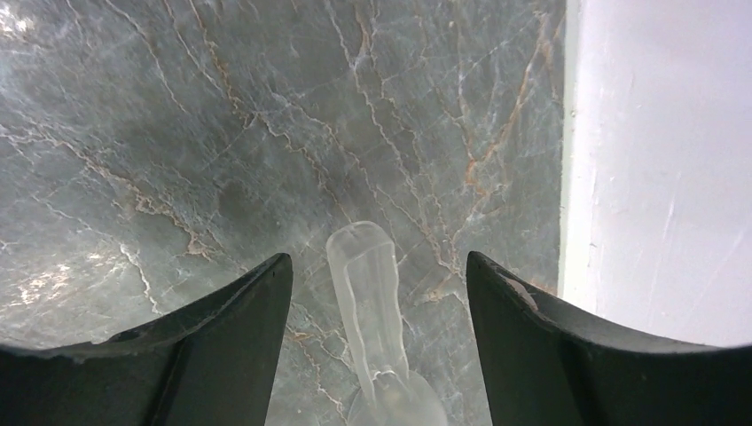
The translucent scoop, left of the hand or right of it?
=> right
